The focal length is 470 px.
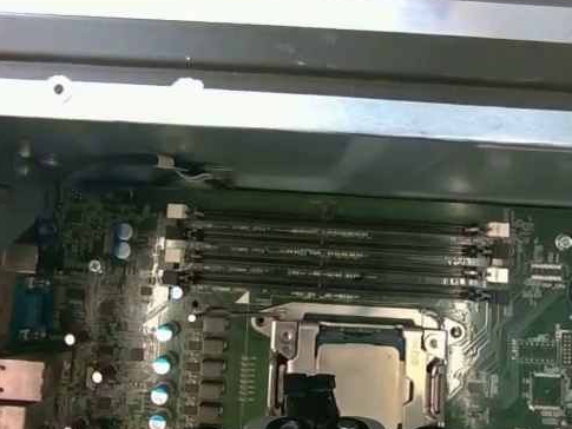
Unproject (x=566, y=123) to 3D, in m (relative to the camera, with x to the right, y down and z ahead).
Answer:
(0.049, -0.016, 0.082)

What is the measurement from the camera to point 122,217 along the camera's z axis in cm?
22.8

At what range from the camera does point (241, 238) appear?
0.227 metres

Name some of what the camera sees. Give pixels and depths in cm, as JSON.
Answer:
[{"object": "case wall", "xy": [281, 55], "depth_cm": 8.1}, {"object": "cpu", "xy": [368, 374], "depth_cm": 21.6}]

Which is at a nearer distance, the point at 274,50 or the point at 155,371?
the point at 274,50

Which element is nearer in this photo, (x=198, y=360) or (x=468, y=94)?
(x=468, y=94)

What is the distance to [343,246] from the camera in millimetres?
227

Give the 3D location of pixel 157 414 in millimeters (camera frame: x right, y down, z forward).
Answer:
(-59, 93, 214)

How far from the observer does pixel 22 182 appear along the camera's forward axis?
6.59 inches

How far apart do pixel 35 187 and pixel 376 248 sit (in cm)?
15.1

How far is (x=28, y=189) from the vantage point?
0.173 meters

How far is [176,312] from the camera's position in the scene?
0.225m

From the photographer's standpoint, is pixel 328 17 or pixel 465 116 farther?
pixel 328 17

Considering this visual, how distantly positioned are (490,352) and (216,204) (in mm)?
150

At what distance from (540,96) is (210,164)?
134 millimetres

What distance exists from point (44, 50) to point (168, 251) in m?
0.136

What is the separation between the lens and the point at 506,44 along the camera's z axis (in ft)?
0.269

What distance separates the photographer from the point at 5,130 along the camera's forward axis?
0.143 m
